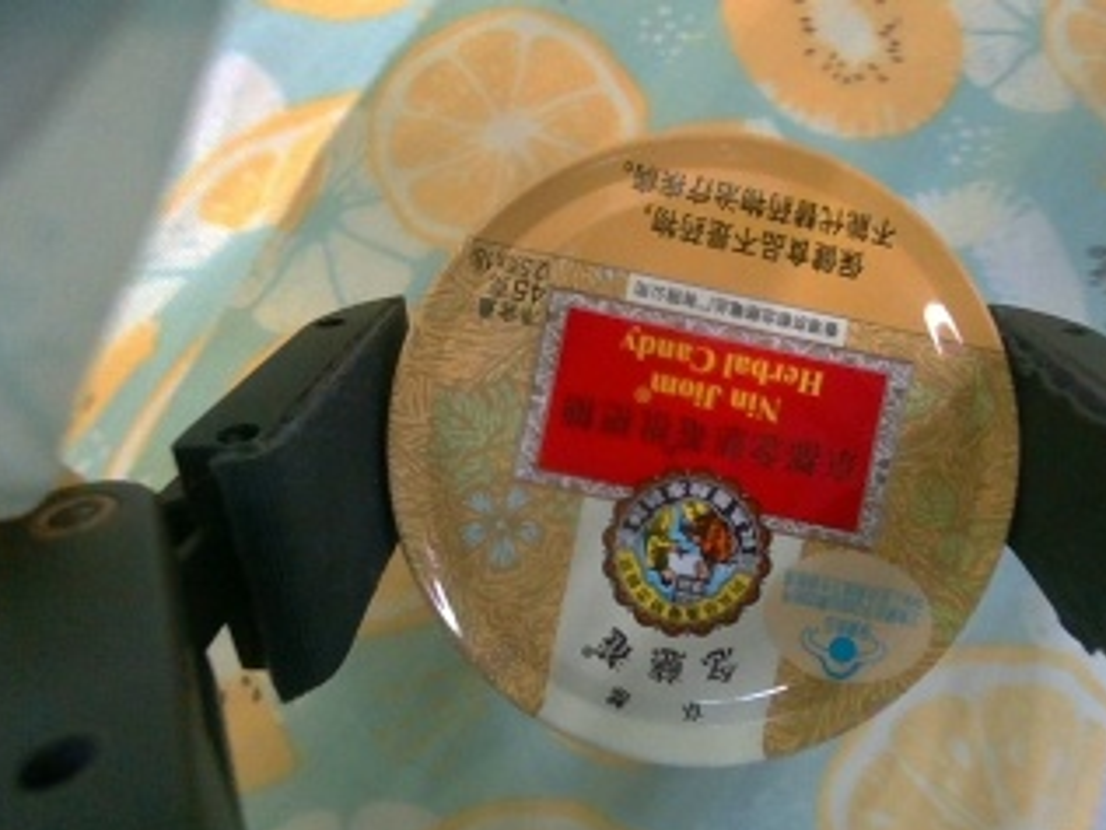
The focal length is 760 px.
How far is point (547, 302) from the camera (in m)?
0.074
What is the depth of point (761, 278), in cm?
7.6
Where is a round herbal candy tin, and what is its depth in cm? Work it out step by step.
Pixel: (705, 418)
Opposite edges: (423, 590), (986, 308)
Apparent size = √((986 - 423)² + (590 - 308)²) = 630 px
Real size ≈ 6.3 cm
Distance from the camera = focal length × real size / apparent size = 760 × 6.3 / 630 = 7.6 cm
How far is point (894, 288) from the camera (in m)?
0.077
